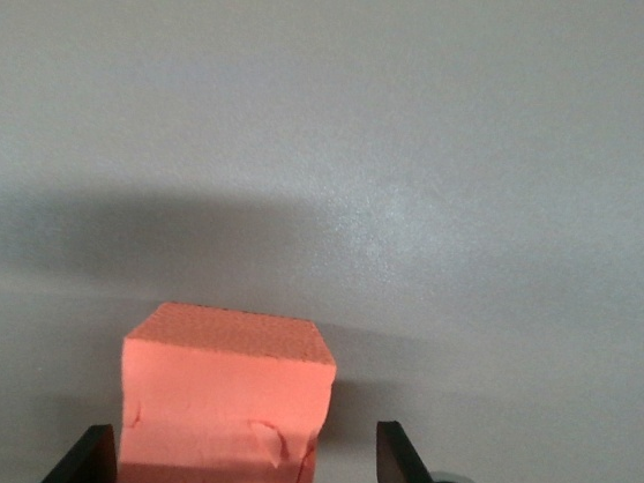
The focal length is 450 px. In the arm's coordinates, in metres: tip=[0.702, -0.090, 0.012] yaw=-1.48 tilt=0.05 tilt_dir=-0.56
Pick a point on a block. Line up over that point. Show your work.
Block: at (219, 439)
Where the gripper would land: (248, 441)
Error right in the image ≈ -0.007 m
Error up in the image ≈ 0.016 m
Image right, in the arm's axes = (cos(yaw), sin(yaw)) = (cos(-1.48), sin(-1.48)) = (0.091, -0.996)
Image up, in the arm's axes = (-sin(yaw), cos(yaw)) = (0.996, 0.091)
Move = error right × image right + error up × image up = -0.007 × (0.091, -0.996) + 0.016 × (0.996, 0.091) = (0.015, 0.008) m
Target = tip + move = (0.702, -0.090) + (0.015, 0.008) = (0.717, -0.082) m
Length of the move = √(0.015² + 0.008²) = 0.017 m
Already lined up (within 0.02 m)? 0.017 < 0.02, so yes
